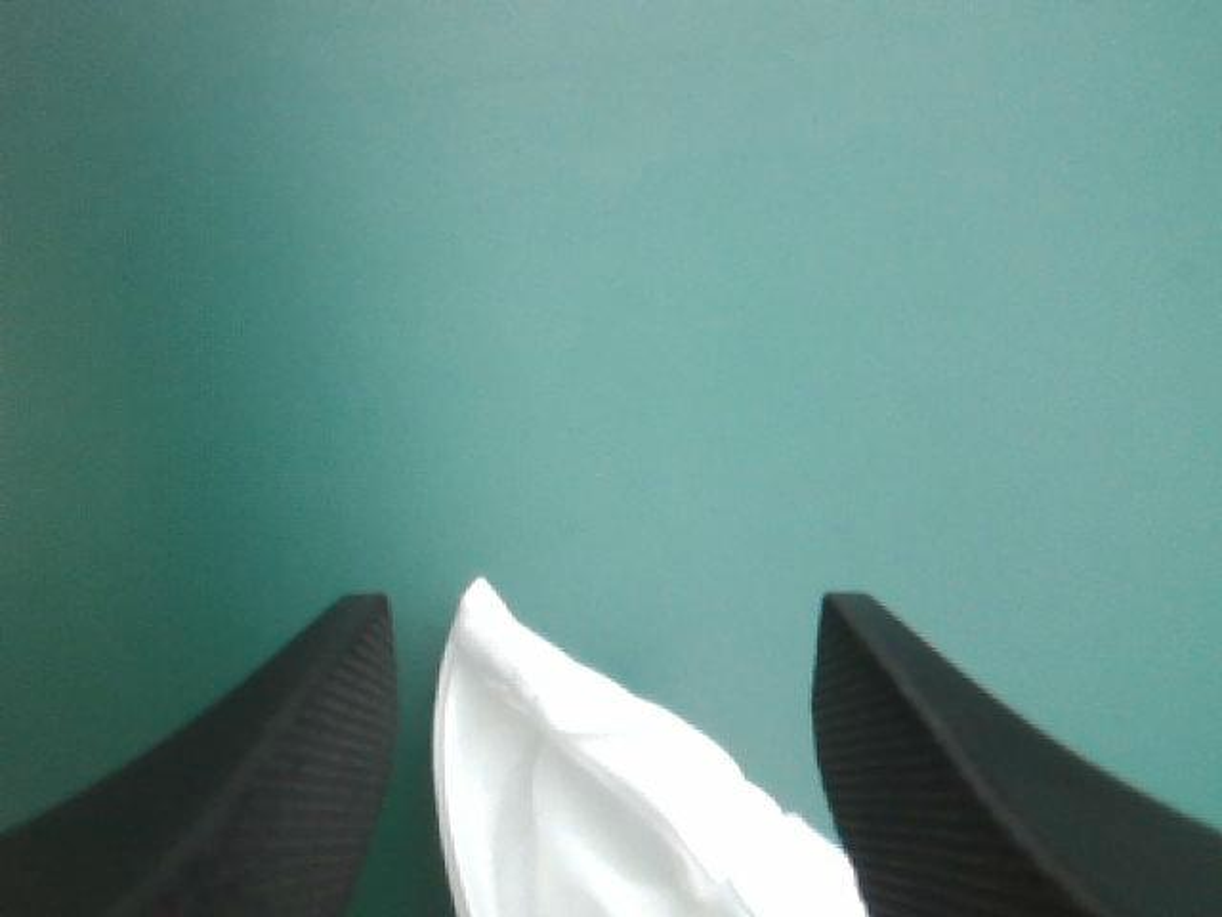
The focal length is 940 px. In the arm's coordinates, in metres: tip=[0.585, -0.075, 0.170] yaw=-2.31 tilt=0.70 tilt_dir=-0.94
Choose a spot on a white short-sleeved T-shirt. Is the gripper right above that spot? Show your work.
White short-sleeved T-shirt: pixel (575, 805)
Spot straight below the gripper: (558, 683)
Error right in the picture ≈ 0.004 m
Error up in the picture ≈ -0.022 m
Picture right, in the arm's axes = (cos(yaw), sin(yaw)) = (cos(-2.31), sin(-2.31)) = (-0.674, -0.739)
Picture up, in the arm's axes = (-sin(yaw), cos(yaw)) = (0.739, -0.674)
Move = error right × picture right + error up × picture up = 0.004 × (-0.674, -0.739) + (-0.022) × (0.739, -0.674) = (-0.019, 0.012) m
Goal = tip + move = (0.585, -0.075) + (-0.019, 0.012) = (0.566, -0.063) m
Length of the move = √((-0.019)² + 0.012²) = 0.022 m
Lined up (within 0.02 m)? 0.022 ≥ 0.02, so no
